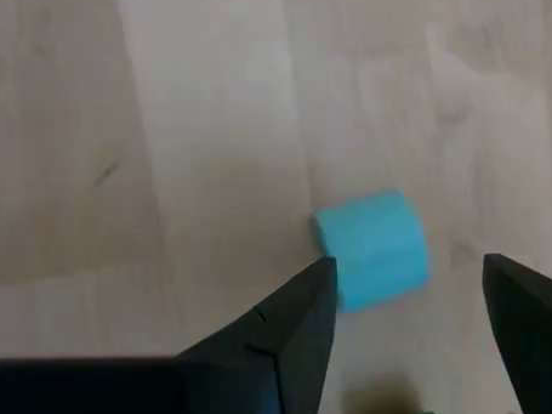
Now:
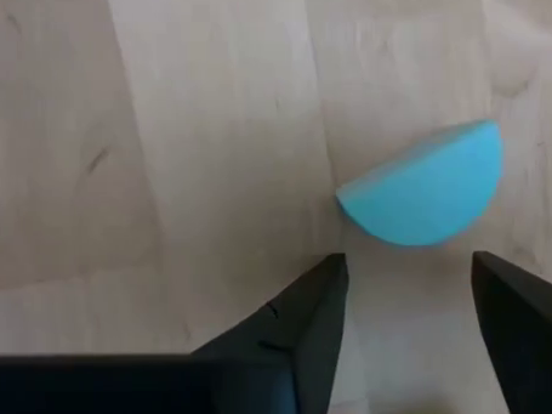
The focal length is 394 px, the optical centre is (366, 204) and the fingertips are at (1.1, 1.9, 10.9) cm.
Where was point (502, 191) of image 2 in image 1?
[446, 199]
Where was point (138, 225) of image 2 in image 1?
[144, 228]
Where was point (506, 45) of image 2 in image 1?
[447, 83]
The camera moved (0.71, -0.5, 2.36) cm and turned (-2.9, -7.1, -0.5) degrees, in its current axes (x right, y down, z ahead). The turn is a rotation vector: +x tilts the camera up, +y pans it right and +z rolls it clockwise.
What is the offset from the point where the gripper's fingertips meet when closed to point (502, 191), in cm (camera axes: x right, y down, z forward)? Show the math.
Match in image 1: (446, 199)
Lens distortion: small, but the parallax is too slight for a reliable depth
Depth ≈ 11.5 cm
Right of the camera = (x − centre x) × depth / focal length = (502 − 366) × 11.5 / 394 = 4.0 cm
Down from the camera = (y − centre y) × depth / focal length = (191 − 204) × 11.5 / 394 = -0.4 cm
From the fingertips = (right, down, depth) − fingertips = (4.0, -0.4, 11.5) − (1.1, 1.9, 10.9) = (2.9, -2.3, 0.6) cm
Would the fingertips close on that exact spot? no
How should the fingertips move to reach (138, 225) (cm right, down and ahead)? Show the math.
Match in image 1: (144, 228)
Lens distortion: small
With the camera's turn undone = (144, 228) rotated by (2.9, 7.1, 0.5) degrees = (205, 206)
Parallax in x = 205 − 138 = 67 px
Pixels from centre = 205 − 366 = -161 px
Depth = (focal length × move right − pixels from centre × move ahead) / parallax = (394 × 0.71 − (-161) × 2.36) / 67 = (279.74 − (-379.96)) / 67 = 659.7 / 67 = 9.8 cm
Right of the camera = (x − centre x) × depth / focal length = (138 − 366) × 9.8 / 394 = -5.7 cm
Down from the camera = (y − centre y) × depth / focal length = (225 − 204) × 9.8 / 394 = 0.5 cm
From the fingertips = (right, down, depth) − fingertips = (-5.7, 0.5, 9.8) − (1.1, 1.9, 10.9) = (-6.8, -1.4, -1.1) cm
Would the fingertips close on that exact spot? no
